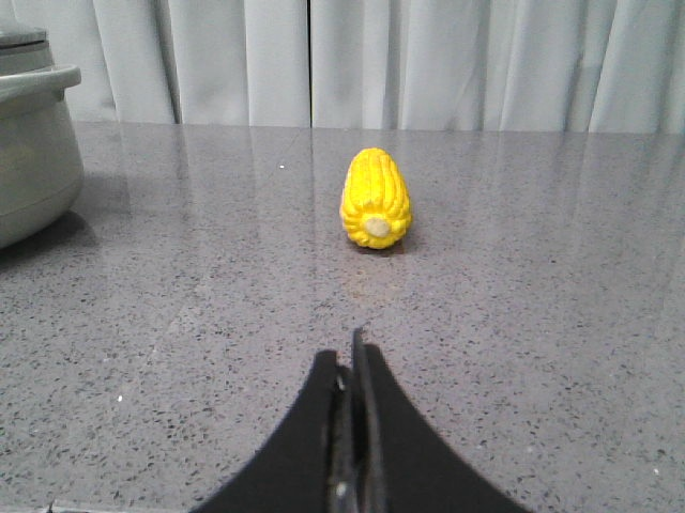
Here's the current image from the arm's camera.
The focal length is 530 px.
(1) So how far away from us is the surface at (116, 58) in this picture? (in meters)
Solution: 0.734
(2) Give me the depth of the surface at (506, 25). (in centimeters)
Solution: 68.6
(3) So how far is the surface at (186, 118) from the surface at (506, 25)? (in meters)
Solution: 0.457
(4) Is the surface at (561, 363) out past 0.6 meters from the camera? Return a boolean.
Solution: False
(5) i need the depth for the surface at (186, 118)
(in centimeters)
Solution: 77.1
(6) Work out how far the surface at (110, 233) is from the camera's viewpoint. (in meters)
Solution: 0.413
